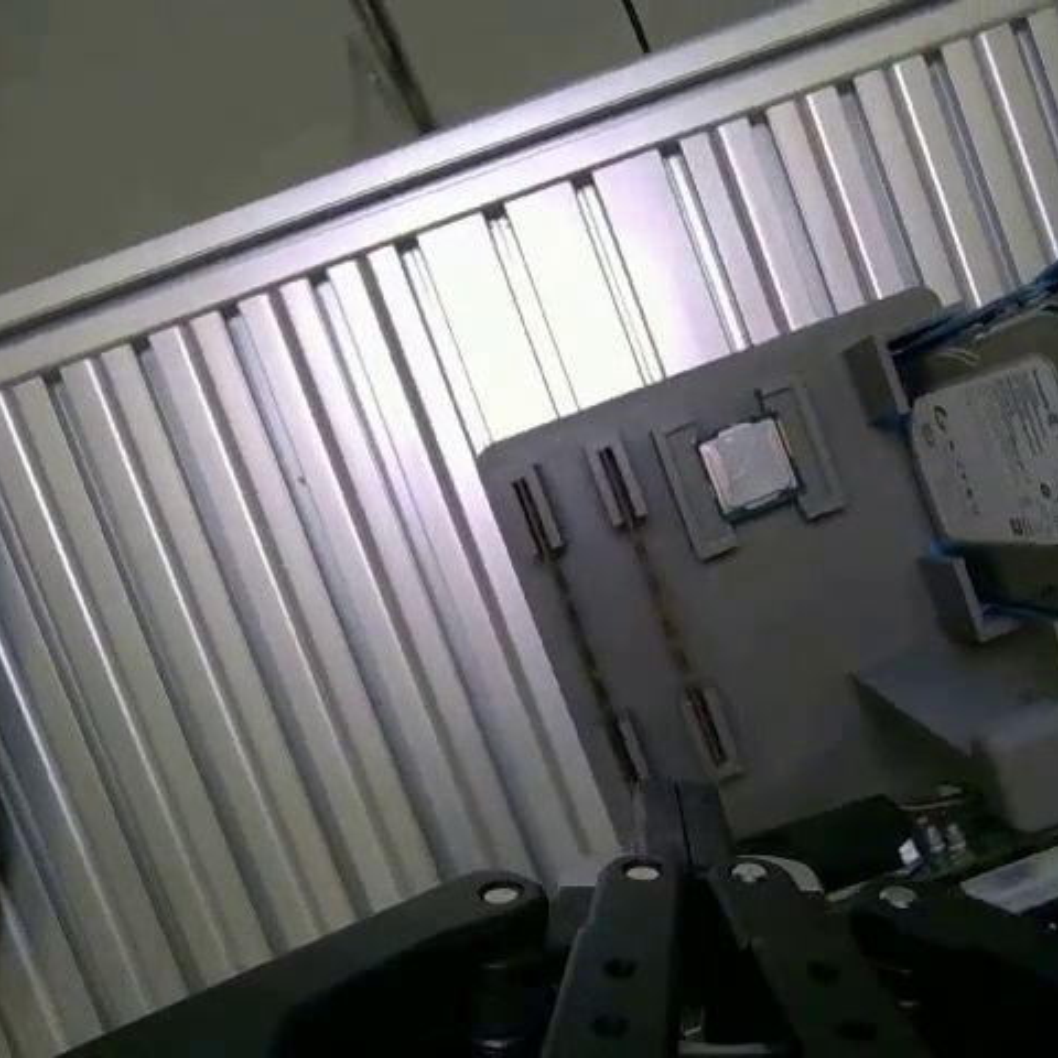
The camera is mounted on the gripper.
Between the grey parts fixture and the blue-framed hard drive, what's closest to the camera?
The blue-framed hard drive
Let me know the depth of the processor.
~351 mm
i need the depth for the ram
~363 mm
